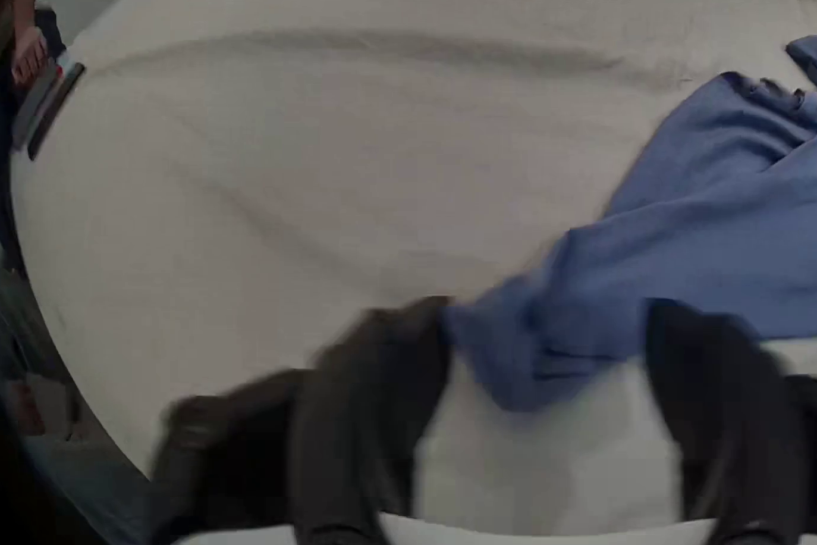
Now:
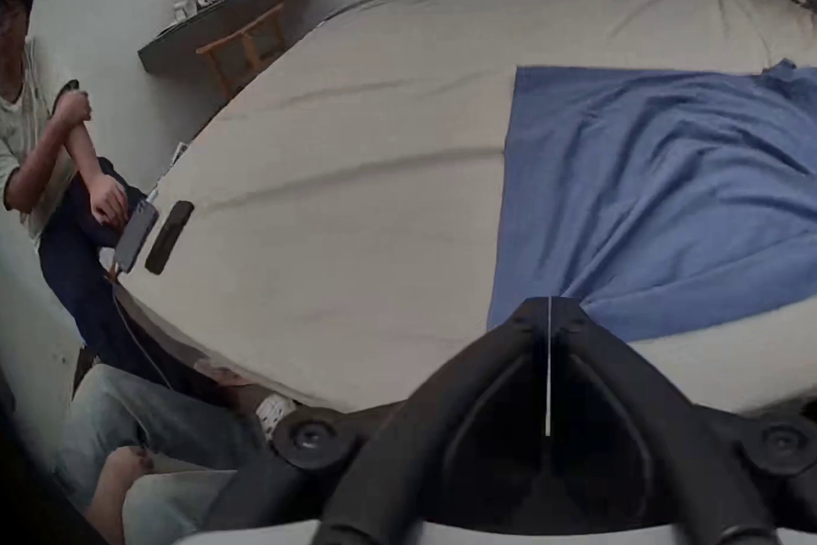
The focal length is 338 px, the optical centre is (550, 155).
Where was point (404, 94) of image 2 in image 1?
out of view
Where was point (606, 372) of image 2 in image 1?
on the gripper
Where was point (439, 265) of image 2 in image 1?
[316, 274]
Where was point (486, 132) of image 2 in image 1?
[483, 25]
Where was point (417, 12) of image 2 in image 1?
out of view
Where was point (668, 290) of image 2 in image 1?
hidden
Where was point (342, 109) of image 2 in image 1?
out of view
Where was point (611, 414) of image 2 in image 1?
on the gripper
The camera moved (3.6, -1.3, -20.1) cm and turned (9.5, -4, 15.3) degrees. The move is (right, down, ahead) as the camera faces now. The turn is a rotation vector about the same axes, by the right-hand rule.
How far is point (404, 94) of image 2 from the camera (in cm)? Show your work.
In image 1: out of view, so can't triangulate
Depth ≈ 55.7 cm
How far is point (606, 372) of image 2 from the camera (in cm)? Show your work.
In image 1: it moves with the camera, so can't triangulate
Depth ≈ 6.7 cm
